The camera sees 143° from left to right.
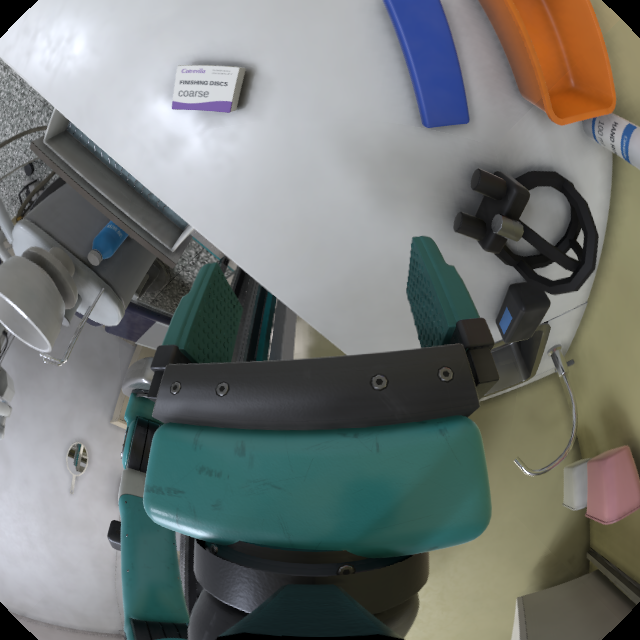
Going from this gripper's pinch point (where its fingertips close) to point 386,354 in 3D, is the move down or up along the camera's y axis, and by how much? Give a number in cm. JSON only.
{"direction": "down", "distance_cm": 3.2}

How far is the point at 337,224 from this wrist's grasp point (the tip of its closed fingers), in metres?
0.180

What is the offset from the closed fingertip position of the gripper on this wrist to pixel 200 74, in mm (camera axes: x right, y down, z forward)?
(-99, -186, 0)

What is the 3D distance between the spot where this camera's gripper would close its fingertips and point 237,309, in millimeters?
49

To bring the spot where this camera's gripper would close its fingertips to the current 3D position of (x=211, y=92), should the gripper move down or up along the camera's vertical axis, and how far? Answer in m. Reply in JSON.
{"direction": "up", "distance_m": 0.173}

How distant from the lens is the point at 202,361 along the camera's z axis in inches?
3.97

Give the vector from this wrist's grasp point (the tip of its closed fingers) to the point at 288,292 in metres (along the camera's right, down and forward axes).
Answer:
(-0.045, -0.018, 0.247)

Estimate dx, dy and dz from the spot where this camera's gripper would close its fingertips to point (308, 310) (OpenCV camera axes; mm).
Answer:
(-16, 8, 279)

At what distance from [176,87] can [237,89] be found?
0.057 meters

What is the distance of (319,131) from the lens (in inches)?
7.80

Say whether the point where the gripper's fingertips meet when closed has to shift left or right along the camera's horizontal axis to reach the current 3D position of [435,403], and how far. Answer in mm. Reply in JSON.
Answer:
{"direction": "right", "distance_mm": 30}

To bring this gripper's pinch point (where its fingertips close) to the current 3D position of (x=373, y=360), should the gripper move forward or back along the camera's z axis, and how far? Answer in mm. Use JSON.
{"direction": "back", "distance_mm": 63}

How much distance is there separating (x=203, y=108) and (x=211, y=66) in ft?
0.136

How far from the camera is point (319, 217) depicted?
27.7 centimetres

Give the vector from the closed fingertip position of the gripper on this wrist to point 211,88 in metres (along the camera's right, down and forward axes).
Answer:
(-0.091, -0.175, 0.013)

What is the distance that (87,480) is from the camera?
3.778ft

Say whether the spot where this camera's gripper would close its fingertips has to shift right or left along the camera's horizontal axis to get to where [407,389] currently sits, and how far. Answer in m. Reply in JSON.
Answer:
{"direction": "right", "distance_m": 0.024}

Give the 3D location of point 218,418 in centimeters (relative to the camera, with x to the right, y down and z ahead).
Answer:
(-2.7, 2.7, 6.2)

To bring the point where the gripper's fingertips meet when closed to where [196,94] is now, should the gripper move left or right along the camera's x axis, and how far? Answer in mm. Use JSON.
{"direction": "left", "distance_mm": 106}

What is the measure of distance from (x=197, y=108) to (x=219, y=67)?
43mm
